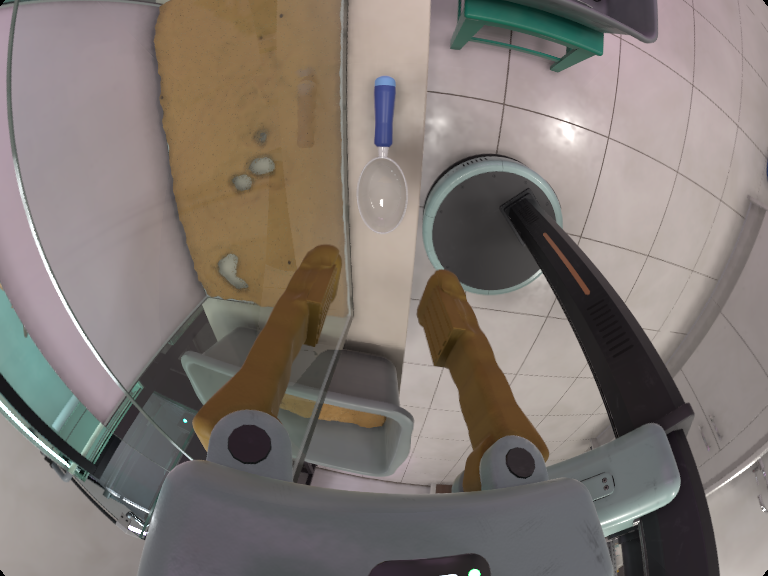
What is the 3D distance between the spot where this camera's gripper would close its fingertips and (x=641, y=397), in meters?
0.288

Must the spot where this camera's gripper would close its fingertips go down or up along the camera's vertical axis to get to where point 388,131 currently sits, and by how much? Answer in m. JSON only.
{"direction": "up", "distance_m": 0.185}

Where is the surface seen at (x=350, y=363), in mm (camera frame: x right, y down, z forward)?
(-63, 141, 522)

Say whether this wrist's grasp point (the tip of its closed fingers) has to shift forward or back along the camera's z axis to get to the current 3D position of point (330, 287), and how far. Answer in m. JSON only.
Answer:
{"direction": "back", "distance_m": 0.026}

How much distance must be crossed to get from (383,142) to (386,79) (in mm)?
80

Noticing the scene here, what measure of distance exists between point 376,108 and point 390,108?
0.017 metres

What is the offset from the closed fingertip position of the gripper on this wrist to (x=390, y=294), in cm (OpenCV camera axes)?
(1.2, 1.2, 34.0)

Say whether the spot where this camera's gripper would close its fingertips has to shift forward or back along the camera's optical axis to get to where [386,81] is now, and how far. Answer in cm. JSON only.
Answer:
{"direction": "forward", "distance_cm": 13.9}

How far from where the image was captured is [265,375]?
0.067 metres

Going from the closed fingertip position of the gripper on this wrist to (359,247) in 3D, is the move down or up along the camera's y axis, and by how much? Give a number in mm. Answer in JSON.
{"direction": "up", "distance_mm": 61}

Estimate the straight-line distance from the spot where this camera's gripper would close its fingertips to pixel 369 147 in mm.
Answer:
281

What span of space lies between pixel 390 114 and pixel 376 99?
2.5 cm

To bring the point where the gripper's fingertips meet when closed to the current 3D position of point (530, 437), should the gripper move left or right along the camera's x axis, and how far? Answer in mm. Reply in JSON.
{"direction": "right", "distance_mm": 44}

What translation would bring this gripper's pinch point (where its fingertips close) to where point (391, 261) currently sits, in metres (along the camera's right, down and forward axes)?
(0.013, -0.040, 0.305)

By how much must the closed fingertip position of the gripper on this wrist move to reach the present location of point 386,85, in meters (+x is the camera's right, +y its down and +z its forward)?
(0.004, -0.235, 0.141)

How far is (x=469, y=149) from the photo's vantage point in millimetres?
808

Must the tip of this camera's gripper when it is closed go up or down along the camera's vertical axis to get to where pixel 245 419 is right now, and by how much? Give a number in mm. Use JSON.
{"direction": "down", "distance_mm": 29}

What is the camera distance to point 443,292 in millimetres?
123

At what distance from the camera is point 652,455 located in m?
0.127

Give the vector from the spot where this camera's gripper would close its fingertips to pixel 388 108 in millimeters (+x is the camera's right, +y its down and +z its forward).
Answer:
(7, -210, 157)
